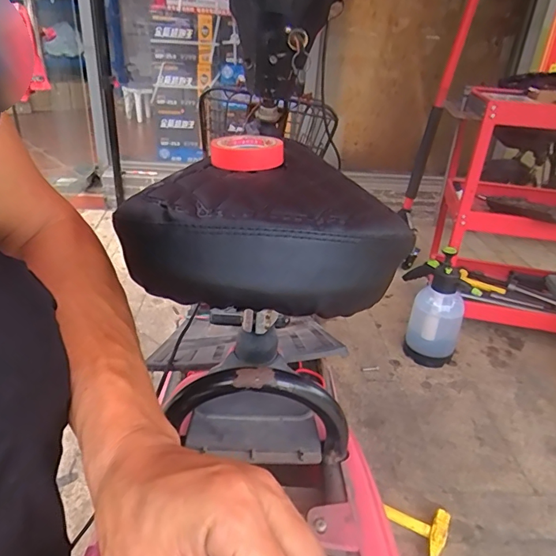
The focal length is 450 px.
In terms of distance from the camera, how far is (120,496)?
0.20 meters

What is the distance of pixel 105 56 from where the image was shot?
69.13 inches

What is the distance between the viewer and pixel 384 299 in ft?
5.39

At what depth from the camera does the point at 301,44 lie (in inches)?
25.73

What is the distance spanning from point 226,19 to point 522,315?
5.020 feet

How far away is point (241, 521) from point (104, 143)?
6.964ft

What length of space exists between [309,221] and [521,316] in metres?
1.41

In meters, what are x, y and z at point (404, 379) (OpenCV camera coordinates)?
(0.357, 0.285, 1.275)

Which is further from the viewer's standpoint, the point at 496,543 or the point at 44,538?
the point at 496,543

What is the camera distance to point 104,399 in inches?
9.59

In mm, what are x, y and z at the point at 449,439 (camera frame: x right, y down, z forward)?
(418, 393, 1103)

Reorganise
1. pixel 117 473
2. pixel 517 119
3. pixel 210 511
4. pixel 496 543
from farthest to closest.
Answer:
pixel 517 119 > pixel 496 543 > pixel 117 473 > pixel 210 511

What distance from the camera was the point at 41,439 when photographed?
0.745 feet

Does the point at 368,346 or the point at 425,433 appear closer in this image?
the point at 425,433

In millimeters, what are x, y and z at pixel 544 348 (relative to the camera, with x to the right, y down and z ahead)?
(880, 234, 1495)

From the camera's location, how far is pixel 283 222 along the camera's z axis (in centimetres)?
26.8

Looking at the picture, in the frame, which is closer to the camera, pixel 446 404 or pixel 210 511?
pixel 210 511

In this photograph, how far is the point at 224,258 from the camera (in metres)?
0.27

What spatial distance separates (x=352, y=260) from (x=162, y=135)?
1.95m

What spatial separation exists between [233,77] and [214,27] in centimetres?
19.1

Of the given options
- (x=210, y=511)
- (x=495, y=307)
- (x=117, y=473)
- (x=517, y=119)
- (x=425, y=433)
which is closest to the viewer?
(x=210, y=511)

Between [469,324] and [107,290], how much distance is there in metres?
1.43

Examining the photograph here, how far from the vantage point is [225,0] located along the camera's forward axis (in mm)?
1736
